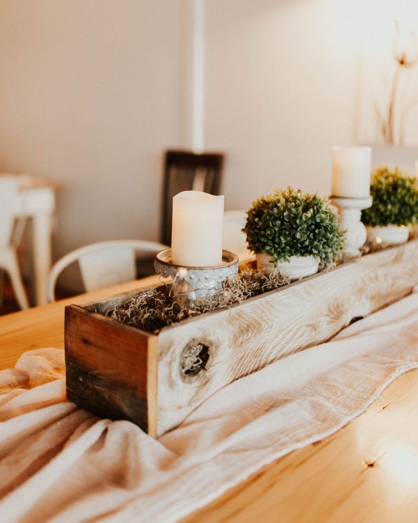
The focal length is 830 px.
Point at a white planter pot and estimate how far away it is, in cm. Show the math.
Location: (290, 266)
Opposite edges: (257, 263), (317, 267)
Apparent span = √((317 - 257)² + (267 - 263)²) = 60 px
True span ≈ 9.2 cm
Distance from the camera = focal length × true span / apparent span = 830 × 9.2 / 60 = 127.3 cm
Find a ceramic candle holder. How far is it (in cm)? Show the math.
Location: (195, 277)
Opposite edges: (157, 274), (237, 272)
Apparent span = √((237 - 157)² + (274 - 272)²) = 80 px
True span ≈ 10.7 cm
Distance from the camera = focal length × true span / apparent span = 830 × 10.7 / 80 = 111.0 cm
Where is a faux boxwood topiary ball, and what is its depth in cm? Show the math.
Location: (294, 226)
Opposite edges: (247, 219), (343, 235)
Apparent span = √((343 - 247)² + (235 - 219)²) = 97 px
True span ≈ 14.4 cm
Distance from the camera = focal length × true span / apparent span = 830 × 14.4 / 97 = 123.2 cm
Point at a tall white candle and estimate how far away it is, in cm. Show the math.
Location: (197, 229)
Opposite edges: (196, 266), (197, 190)
Apparent span = √((197 - 196)² + (266 - 190)²) = 76 px
True span ≈ 10.1 cm
Distance from the camera = focal length × true span / apparent span = 830 × 10.1 / 76 = 110.3 cm
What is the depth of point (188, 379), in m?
1.047
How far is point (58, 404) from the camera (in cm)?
106.1
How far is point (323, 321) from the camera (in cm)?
128.3
